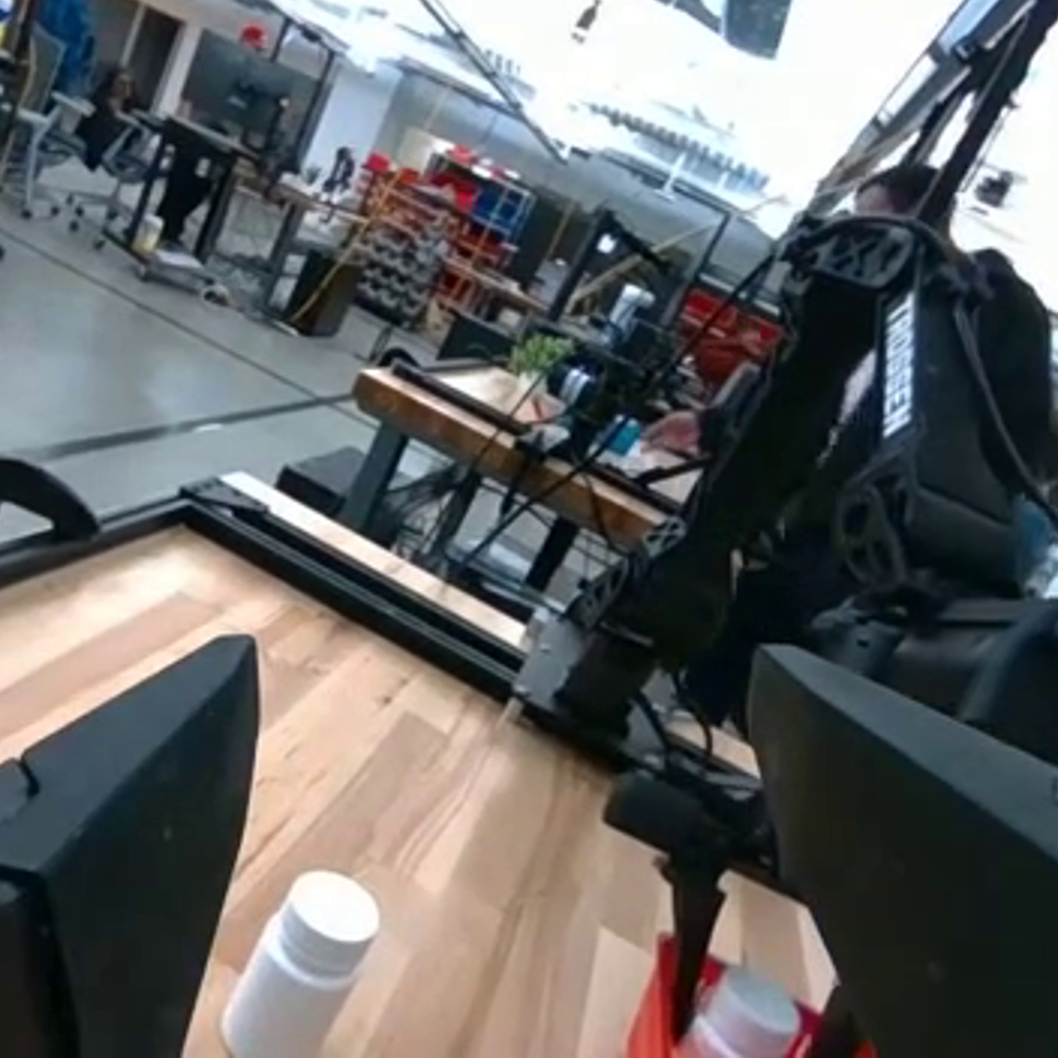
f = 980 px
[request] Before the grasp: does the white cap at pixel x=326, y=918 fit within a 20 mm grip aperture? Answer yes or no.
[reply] no
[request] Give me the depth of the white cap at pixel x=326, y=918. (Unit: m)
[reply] It's 0.356 m away.
